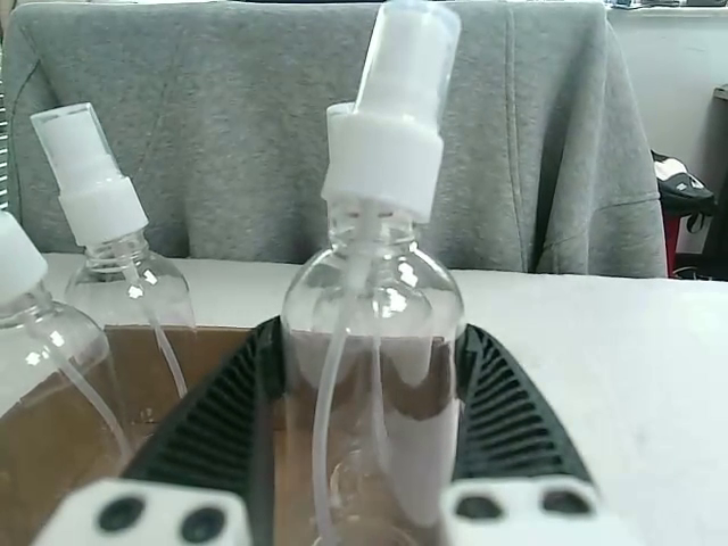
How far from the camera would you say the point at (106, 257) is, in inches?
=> Close to 6.6 in.
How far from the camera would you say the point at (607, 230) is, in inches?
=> Close to 16.5 in.
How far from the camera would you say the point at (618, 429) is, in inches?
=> Close to 10.6 in.
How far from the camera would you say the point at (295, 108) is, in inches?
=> Close to 14.5 in.
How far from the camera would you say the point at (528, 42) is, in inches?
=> Close to 13.7 in.
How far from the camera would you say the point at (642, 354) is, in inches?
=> Close to 13.2 in.
